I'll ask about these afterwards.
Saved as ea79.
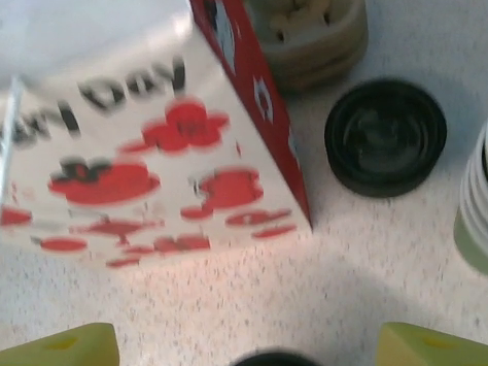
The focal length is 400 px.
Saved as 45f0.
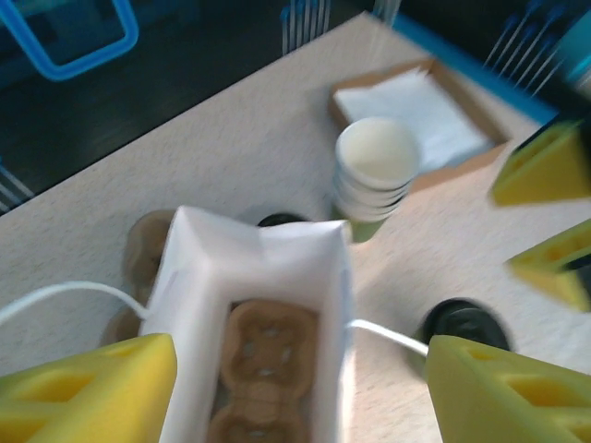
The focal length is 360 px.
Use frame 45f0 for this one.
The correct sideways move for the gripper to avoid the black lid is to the left.
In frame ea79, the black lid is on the right.
